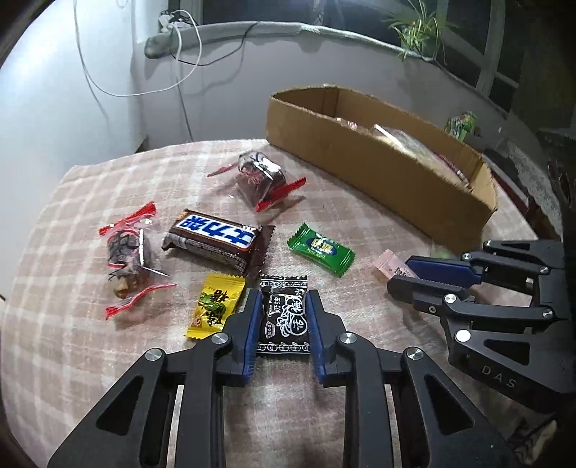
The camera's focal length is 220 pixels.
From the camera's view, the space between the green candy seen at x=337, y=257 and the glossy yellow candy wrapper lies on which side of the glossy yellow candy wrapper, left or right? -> right
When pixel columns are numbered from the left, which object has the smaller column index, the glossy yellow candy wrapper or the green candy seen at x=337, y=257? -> the glossy yellow candy wrapper
